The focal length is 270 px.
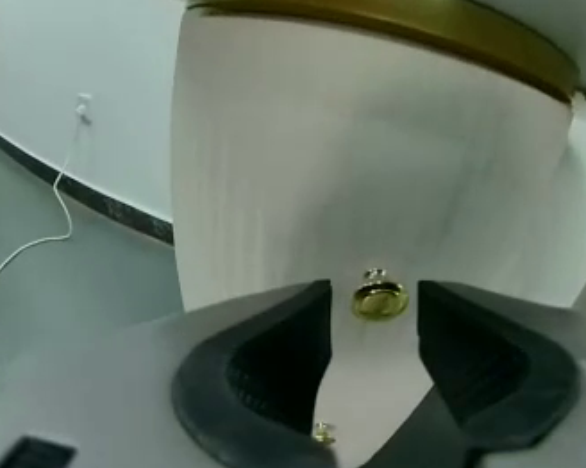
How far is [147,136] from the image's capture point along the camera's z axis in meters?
0.781

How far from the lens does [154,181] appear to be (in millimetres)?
891

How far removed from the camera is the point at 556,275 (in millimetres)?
445

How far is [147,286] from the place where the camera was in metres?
0.945

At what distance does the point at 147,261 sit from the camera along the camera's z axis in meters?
0.991

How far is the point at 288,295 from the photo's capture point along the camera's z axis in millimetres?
101

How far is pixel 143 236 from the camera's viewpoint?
1040mm

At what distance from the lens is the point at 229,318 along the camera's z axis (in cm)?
8.3

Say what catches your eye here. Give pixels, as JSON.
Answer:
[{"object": "smaller brass fitting", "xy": [326, 429]}, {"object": "brass band", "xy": [383, 18]}, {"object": "drawer", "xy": [343, 167]}, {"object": "small brass knob", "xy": [377, 300]}]
